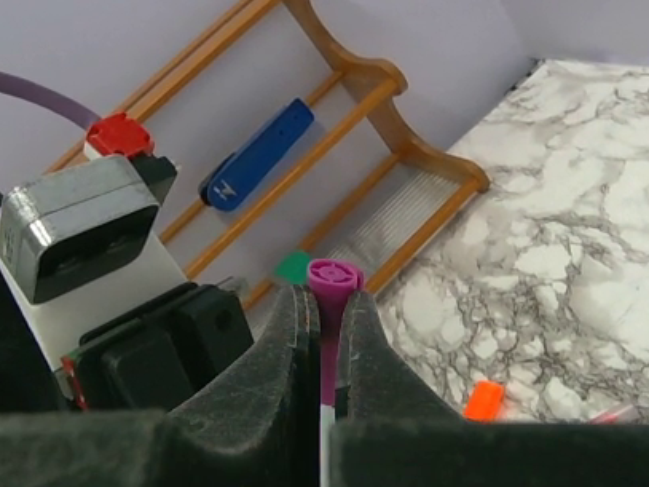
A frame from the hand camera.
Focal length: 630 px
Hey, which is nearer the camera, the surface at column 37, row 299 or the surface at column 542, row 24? The surface at column 37, row 299.
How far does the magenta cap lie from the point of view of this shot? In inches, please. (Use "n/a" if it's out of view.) Approximately 5.7 inches.
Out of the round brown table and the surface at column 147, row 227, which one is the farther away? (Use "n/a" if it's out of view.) n/a
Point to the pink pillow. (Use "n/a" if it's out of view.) n/a
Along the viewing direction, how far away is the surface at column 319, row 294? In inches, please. Approximately 5.5 inches.
